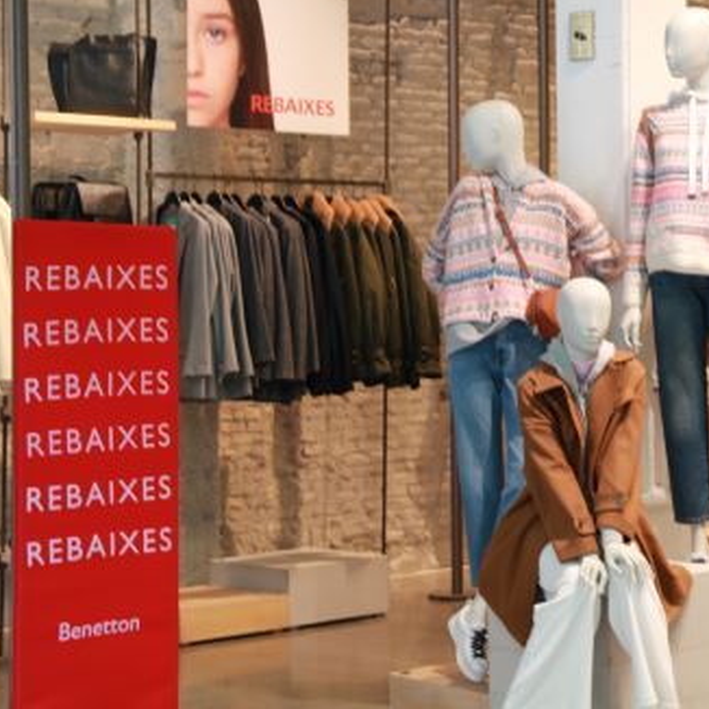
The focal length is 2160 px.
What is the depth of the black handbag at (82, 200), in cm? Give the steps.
Opposite edges: (31, 197), (131, 202)
Physical size ≈ 37.7 cm
Size in the image = √((131 - 31)² + (202 - 197)²) = 100 px
Depth = focal length × physical size / size in the image = 2160 × 37.7 / 100 = 814.3 cm
